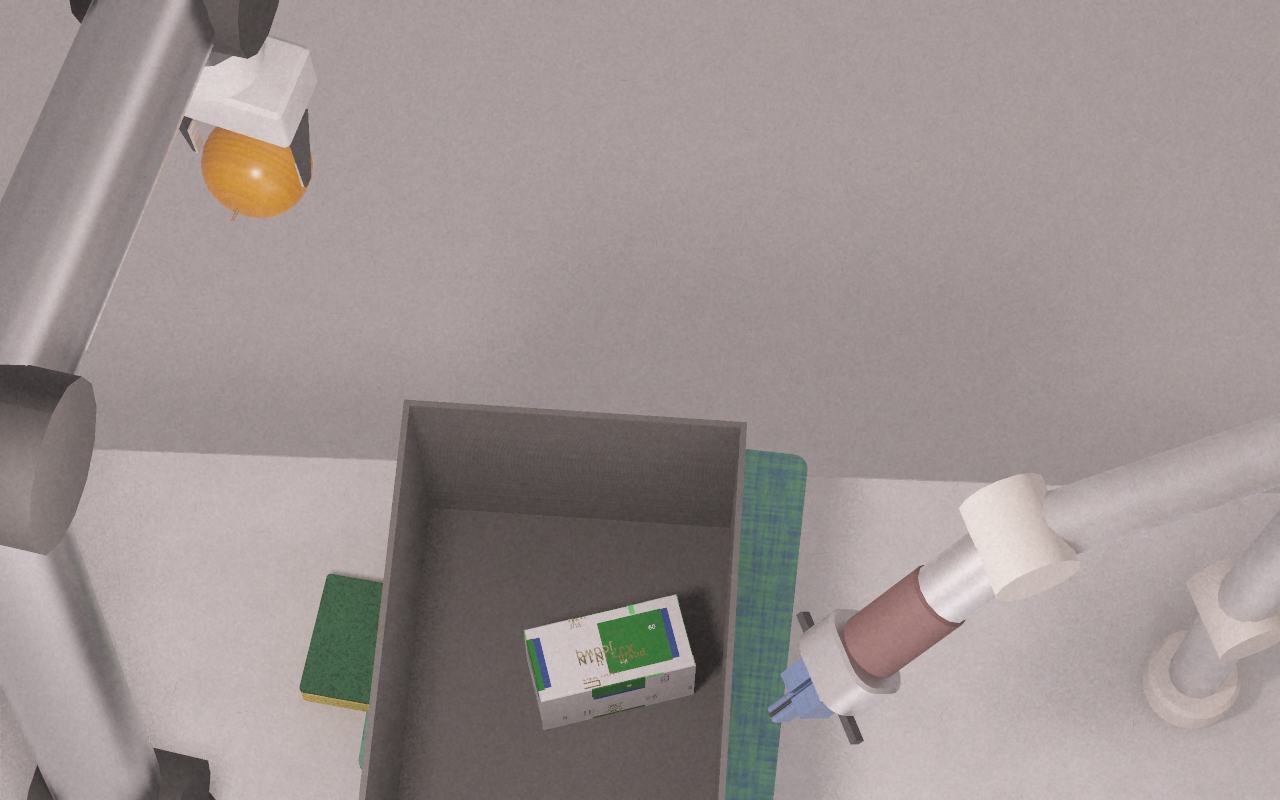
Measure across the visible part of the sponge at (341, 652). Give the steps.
Physical size ≈ 10.6 cm
Edge pixels: (332, 705), (355, 578)
Size in pixels = sqrt((355 - 332)^2 + (705 - 578)^2) = 129 px
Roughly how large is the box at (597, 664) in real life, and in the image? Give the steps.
Physical size ≈ 12.7 cm
Edge pixels: (532, 680), (689, 643)
Size in pixels = sqrt((689 - 532)^2 + (680 - 643)^2) = 161 px
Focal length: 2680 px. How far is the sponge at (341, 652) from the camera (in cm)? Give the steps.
Distance from the camera = focal length * physical size / size in pixels = 2680 * 10.6 / 129 = 220.2 cm
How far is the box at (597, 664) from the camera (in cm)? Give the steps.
Distance from the camera = focal length * physical size / size in pixels = 2680 * 12.7 / 161 = 211.4 cm
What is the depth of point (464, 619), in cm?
218.5
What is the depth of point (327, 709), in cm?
215.9
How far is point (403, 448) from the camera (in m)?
2.010
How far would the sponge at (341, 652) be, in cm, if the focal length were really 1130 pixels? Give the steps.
Distance from the camera = focal length * physical size / size in pixels = 1130 * 10.6 / 129 = 92.9 cm
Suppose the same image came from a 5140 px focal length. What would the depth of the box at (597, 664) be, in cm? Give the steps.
Distance from the camera = focal length * physical size / size in pixels = 5140 * 12.7 / 161 = 405.5 cm
